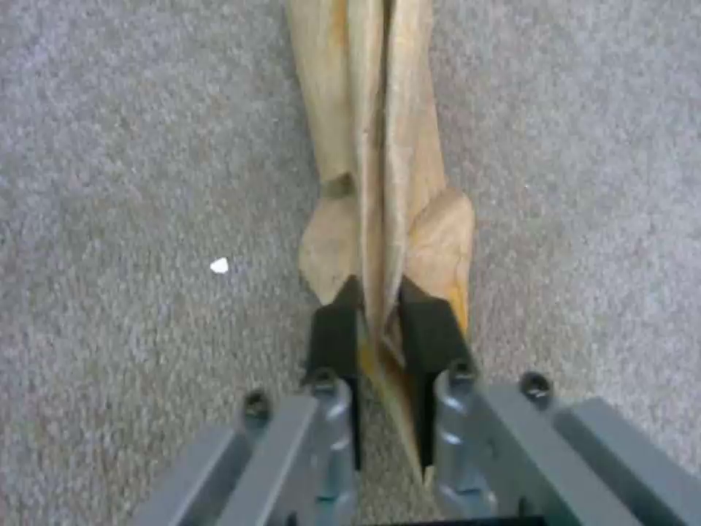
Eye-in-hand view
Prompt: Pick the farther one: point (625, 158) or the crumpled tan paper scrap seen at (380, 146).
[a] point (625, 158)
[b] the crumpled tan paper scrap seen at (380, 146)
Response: [a] point (625, 158)

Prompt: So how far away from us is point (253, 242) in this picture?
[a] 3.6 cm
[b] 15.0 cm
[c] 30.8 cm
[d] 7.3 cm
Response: [b] 15.0 cm

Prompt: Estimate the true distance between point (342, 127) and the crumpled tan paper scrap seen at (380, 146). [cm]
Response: 1.9 cm

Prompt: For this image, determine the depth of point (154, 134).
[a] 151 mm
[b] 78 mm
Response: [a] 151 mm

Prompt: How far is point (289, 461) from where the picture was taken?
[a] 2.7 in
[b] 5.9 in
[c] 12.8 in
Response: [a] 2.7 in

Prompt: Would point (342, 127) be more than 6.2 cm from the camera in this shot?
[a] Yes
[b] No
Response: [a] Yes

